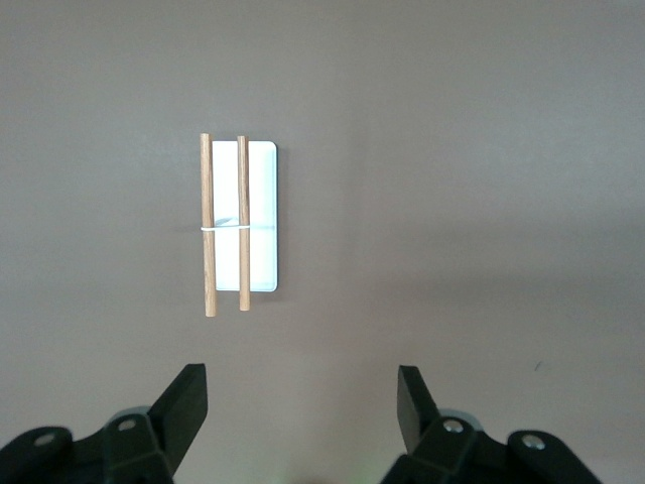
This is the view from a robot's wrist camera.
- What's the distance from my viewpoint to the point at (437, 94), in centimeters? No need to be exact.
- Roughly 60cm.
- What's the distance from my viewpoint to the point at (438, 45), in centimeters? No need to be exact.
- Roughly 59cm.
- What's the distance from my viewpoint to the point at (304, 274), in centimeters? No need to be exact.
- Roughly 65cm.
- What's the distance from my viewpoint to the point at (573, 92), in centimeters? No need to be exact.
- Roughly 59cm.
